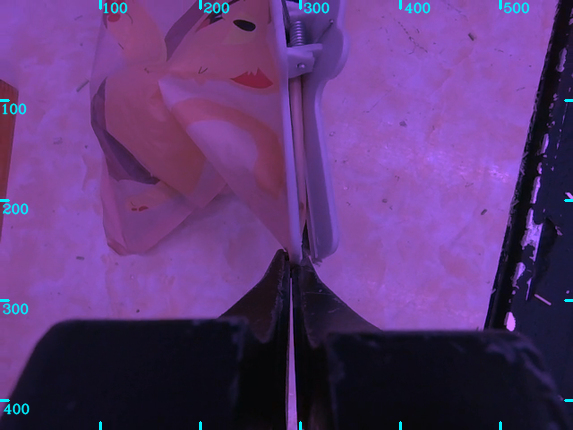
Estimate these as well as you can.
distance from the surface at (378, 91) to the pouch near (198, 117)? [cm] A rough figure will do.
About 16 cm
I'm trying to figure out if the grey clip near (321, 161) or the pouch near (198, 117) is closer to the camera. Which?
The grey clip
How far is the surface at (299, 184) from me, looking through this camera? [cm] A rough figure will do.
About 12 cm
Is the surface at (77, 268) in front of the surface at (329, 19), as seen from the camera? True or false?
False
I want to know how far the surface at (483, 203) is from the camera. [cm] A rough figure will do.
About 24 cm
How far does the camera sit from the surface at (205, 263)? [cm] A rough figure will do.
About 25 cm
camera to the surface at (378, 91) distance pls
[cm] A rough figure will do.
About 26 cm
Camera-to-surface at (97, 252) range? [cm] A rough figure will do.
About 26 cm
